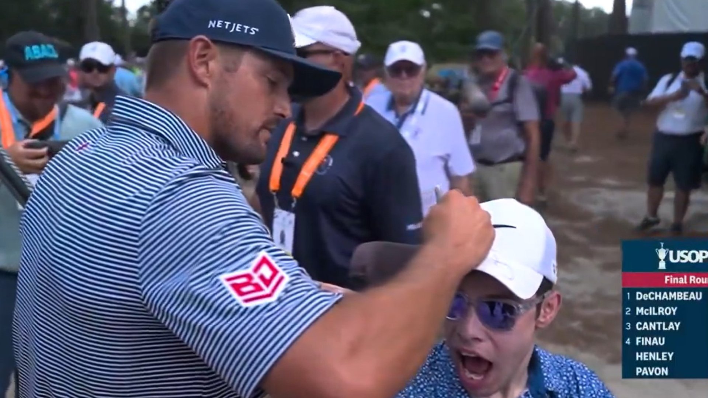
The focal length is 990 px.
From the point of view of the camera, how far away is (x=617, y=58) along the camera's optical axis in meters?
29.3

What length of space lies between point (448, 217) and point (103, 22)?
4780cm

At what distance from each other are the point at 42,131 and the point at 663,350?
2.61 meters

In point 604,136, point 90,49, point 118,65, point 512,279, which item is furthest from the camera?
point 604,136

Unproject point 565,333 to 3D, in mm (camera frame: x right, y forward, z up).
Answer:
(1383, 6480, -879)

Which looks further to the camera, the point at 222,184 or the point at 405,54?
the point at 405,54

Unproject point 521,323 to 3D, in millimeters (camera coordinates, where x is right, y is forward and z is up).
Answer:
(358, 2115, -266)

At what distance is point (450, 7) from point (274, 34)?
21661 millimetres

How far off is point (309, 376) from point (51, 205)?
0.62m

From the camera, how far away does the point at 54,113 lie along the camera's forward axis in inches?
165

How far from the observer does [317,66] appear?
77.4 inches

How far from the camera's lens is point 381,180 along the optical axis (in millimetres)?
3395

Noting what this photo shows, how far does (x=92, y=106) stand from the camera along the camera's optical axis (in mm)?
7223

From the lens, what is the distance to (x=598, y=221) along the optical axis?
10.7 metres

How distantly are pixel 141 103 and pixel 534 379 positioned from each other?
3.41 ft

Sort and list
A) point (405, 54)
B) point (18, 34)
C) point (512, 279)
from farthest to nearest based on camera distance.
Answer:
point (405, 54) → point (18, 34) → point (512, 279)

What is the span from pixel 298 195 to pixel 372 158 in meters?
0.31

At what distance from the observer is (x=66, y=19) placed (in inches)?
1762

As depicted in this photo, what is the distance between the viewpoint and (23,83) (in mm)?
4156

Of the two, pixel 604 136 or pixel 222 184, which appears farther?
pixel 604 136

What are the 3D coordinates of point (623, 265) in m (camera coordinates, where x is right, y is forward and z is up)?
(0.95, 3.49, -0.23)

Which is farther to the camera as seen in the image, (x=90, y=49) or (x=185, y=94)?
(x=90, y=49)

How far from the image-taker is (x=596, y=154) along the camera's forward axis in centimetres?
1808
